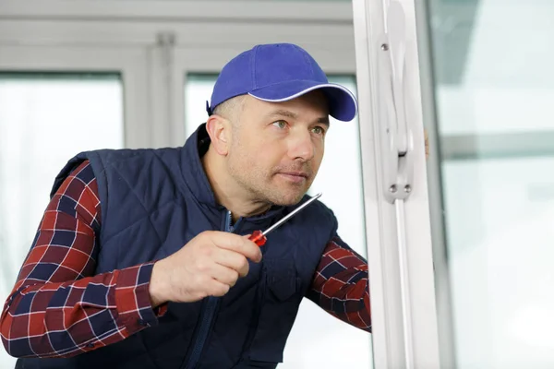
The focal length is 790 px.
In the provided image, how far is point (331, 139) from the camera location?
292cm

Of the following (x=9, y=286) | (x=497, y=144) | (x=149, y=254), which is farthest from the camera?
(x=9, y=286)

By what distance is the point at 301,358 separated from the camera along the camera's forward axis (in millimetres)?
2756

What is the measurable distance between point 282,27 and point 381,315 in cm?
208

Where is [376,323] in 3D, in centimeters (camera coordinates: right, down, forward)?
(12, 17, 97)

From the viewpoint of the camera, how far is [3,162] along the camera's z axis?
2693 millimetres

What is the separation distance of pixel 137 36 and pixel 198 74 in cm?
26

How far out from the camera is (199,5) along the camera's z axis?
112 inches

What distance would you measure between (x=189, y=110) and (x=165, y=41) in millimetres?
257

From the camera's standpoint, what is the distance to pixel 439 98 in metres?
1.02

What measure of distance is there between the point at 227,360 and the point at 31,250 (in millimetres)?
449

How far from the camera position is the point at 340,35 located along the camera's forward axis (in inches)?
115

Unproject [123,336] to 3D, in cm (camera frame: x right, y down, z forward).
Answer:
(-24, 24, 122)

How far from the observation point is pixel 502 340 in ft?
3.07

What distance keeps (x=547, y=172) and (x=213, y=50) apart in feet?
6.76

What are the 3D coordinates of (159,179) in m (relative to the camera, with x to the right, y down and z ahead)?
(-0.24, -0.01, 1.59)

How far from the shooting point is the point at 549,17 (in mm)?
922

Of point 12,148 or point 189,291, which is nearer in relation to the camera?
point 189,291

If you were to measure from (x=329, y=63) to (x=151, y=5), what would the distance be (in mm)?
674

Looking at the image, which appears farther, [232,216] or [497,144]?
[232,216]

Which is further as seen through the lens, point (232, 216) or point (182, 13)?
point (182, 13)

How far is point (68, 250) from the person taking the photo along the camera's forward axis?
4.53 ft

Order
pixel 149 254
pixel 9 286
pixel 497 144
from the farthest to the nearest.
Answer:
pixel 9 286, pixel 149 254, pixel 497 144
